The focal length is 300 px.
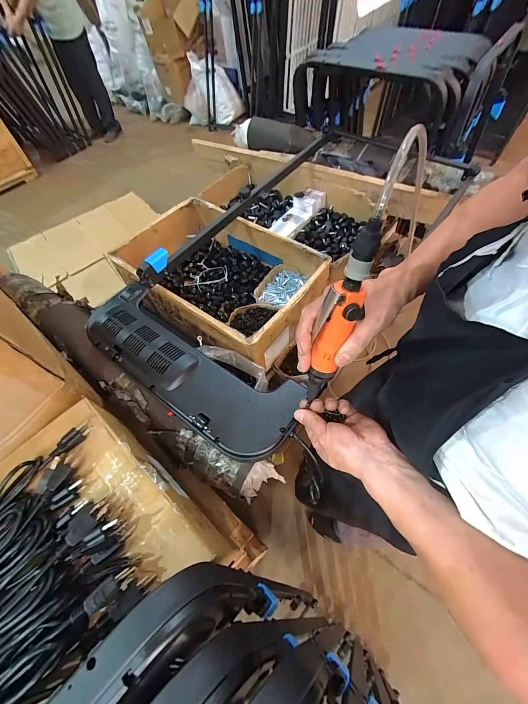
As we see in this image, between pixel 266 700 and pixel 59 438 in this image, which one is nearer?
pixel 266 700

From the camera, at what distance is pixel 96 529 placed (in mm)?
363

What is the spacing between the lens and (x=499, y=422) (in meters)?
0.23

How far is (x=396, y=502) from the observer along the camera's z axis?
1.137 feet

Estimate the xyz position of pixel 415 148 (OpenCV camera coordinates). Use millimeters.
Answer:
(471, -630, 935)

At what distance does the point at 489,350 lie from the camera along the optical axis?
0.800 ft

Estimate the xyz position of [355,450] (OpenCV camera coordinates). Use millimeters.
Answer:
(119, 128, 383)

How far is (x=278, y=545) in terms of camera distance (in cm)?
110.5

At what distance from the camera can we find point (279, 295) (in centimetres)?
85.1

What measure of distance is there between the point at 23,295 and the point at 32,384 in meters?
0.42

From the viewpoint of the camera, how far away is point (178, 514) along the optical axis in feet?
1.33

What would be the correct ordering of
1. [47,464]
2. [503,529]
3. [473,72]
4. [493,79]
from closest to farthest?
[503,529] → [47,464] → [473,72] → [493,79]

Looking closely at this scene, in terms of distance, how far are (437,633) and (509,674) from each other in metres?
1.09

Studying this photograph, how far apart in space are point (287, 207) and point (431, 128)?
48.9cm

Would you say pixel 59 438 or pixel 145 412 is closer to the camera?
pixel 59 438

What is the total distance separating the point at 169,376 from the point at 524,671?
0.54m

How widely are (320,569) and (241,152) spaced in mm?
1561

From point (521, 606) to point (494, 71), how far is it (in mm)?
1457

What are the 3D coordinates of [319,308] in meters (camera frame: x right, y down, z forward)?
(0.065, -0.050, 0.347)

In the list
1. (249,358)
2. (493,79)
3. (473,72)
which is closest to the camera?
(249,358)

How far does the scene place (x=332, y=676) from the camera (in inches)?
13.76

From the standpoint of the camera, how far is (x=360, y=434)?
404 millimetres
